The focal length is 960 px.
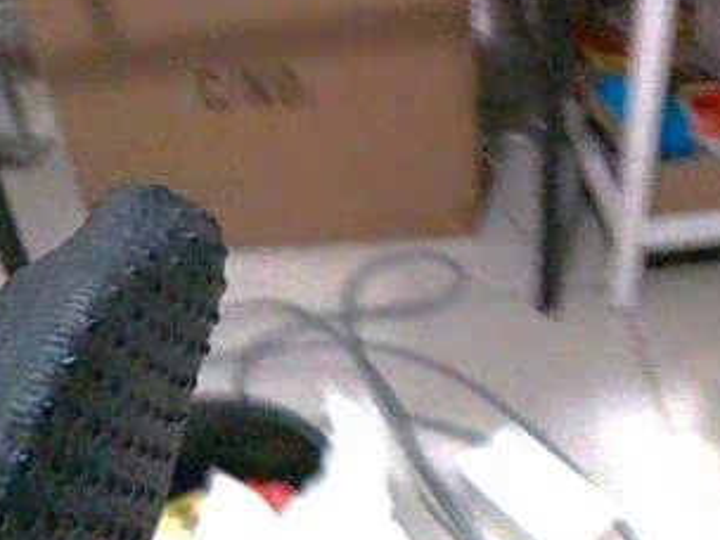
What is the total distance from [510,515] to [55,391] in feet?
2.877

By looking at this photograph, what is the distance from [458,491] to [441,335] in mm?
213

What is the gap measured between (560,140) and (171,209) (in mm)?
933

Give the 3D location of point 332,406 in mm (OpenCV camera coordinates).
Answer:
(-17, 92, 681)

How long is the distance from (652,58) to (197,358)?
0.891m

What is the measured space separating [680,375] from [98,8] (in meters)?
0.746

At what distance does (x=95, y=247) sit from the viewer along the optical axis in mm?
86

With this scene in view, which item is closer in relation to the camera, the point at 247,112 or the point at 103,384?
the point at 103,384

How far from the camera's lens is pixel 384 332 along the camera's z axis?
1.142m

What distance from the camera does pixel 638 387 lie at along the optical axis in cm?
103.9

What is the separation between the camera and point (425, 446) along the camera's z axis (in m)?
1.021

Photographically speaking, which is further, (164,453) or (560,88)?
(560,88)

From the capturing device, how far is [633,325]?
110.4 cm

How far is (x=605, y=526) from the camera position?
0.885 meters

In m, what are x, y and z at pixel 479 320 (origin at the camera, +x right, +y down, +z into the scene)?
(0.143, 0.059, 1.140)

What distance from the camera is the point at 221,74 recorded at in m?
1.088

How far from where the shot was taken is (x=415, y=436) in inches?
40.51

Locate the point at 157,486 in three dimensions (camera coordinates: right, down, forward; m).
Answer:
(-0.018, 0.019, 0.092)

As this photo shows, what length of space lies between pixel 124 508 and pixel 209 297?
0.092 ft

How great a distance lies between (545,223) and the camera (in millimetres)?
1060

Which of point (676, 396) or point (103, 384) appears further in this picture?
point (676, 396)
